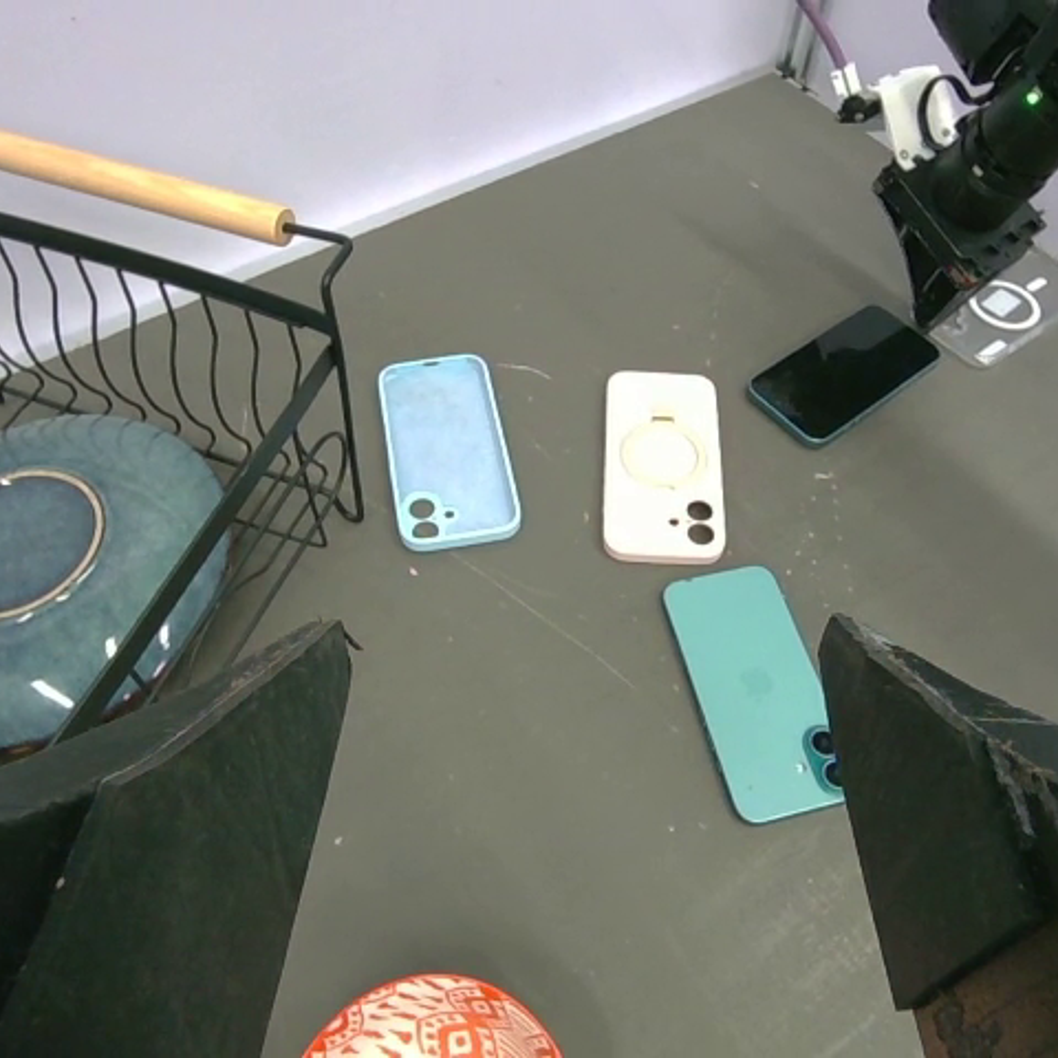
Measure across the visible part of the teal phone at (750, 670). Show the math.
Actual size ≈ 14.3 cm
Endpoints: (719, 574), (798, 812)
Size in the image = sqrt((798 - 719)^2 + (812 - 574)^2) = 251 px
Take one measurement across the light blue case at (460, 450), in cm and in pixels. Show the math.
Actual size ≈ 7.8 cm
Endpoints: (388, 460), (506, 444)
Size in the image = sqrt((506 - 388)^2 + (460 - 444)^2) = 119 px
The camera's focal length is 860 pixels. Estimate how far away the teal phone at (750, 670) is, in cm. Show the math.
Depth = focal length * actual size / size in the image = 860 * 14.3 / 251 = 49.0 cm
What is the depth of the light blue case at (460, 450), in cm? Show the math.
Depth = focal length * actual size / size in the image = 860 * 7.8 / 119 = 56.4 cm
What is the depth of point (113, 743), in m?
0.091
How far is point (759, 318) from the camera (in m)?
0.655
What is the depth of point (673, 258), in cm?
69.3
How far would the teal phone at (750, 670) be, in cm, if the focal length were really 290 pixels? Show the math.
Depth = focal length * actual size / size in the image = 290 * 14.3 / 251 = 16.5 cm
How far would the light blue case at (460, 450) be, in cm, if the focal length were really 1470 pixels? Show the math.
Depth = focal length * actual size / size in the image = 1470 * 7.8 / 119 = 96.4 cm
